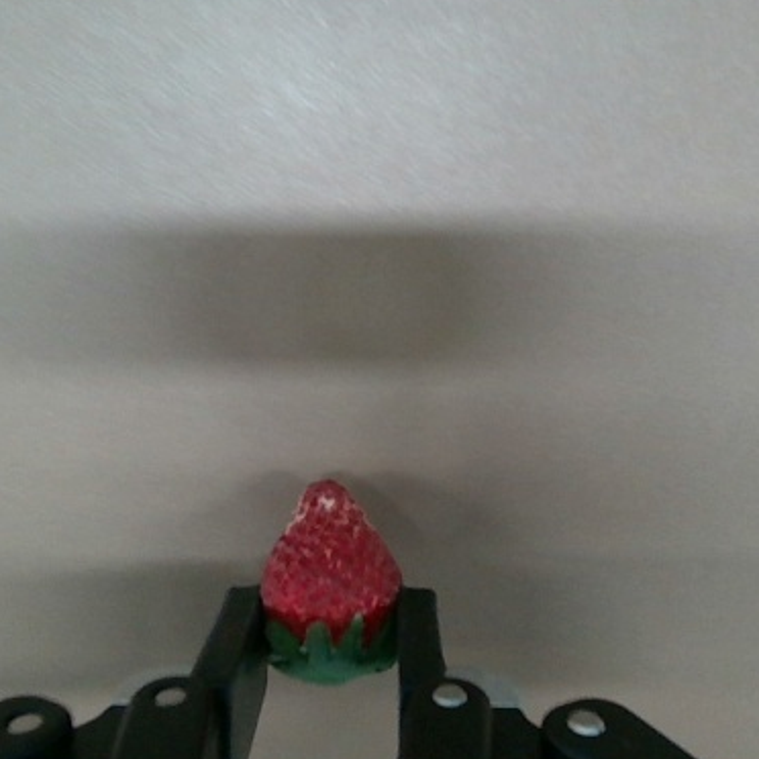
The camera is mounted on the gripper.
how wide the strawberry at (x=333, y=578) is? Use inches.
About 1.0 inches, judging by the image.

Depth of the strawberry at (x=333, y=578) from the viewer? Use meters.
0.142 meters.

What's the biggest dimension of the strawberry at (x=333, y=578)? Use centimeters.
Roughly 3.7 centimeters.

